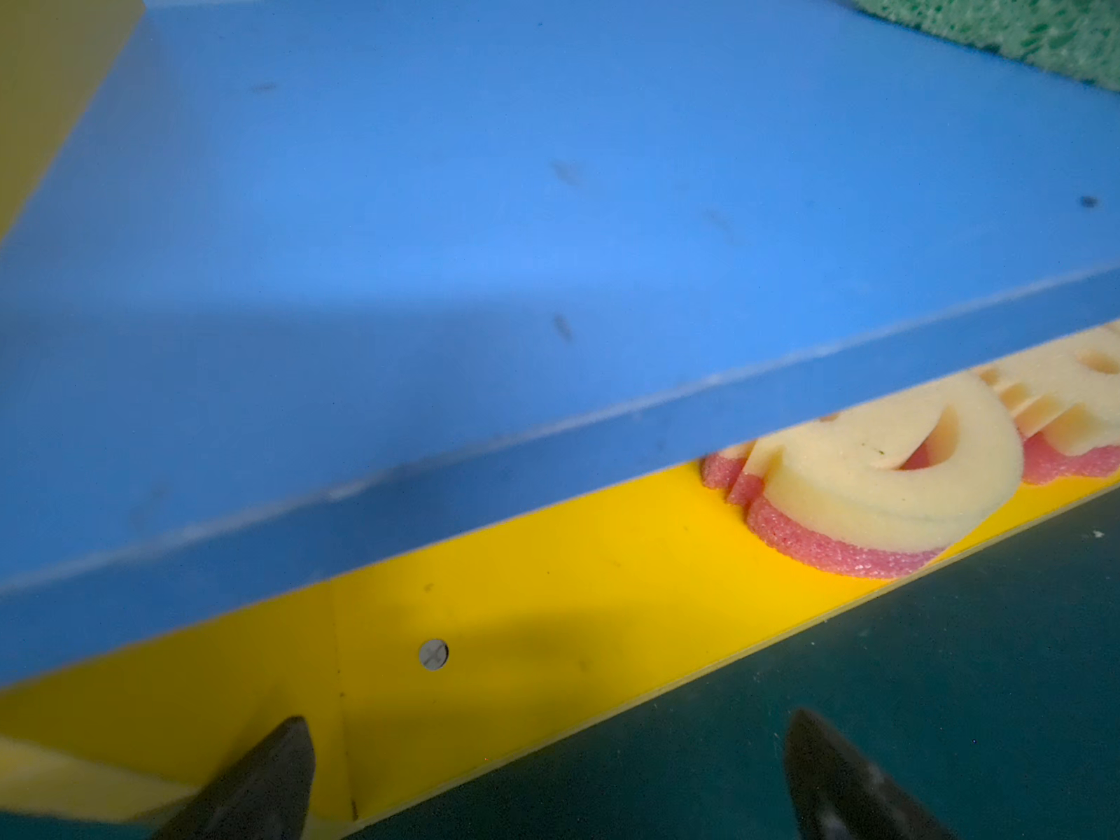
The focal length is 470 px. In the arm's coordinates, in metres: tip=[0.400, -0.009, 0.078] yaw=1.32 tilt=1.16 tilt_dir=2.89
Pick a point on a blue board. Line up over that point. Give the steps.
Blue board: pixel (538, 254)
Going straight down, the gripper lands at: (539, 792)
Gap right in the picture ≈ -0.001 m
Gap up in the picture ≈ 0.039 m
Picture right, in the arm's axes = (cos(yaw), sin(yaw)) = (cos(1.32), sin(1.32)) = (0.248, 0.969)
Picture up, in the arm's axes = (-sin(yaw), cos(yaw)) = (-0.969, 0.248)
Move = gap right * picture right + gap up * picture up = -0.001 * (0.248, 0.969) + 0.039 * (-0.969, 0.248) = (-0.038, 0.009) m
Target = tip + move = (0.400, -0.009) + (-0.038, 0.009) = (0.362, 0.000) m
Distance to move = sqrt((-0.038)^2 + 0.009^2) = 0.039 m
Lined up to begin with (within 0.02 m)? 0.039 >= 0.02, so no
